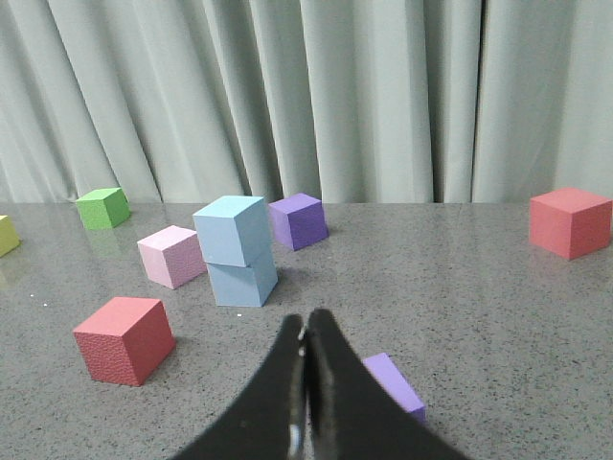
* **depth order the point at <168, 65> vs the point at <71, 325> - farther:** point at <168, 65>
* **the point at <19, 407> depth from viewpoint (inches):** 18.1
* **dist the point at <168, 65> to the point at <59, 44> (inches):** 10.0
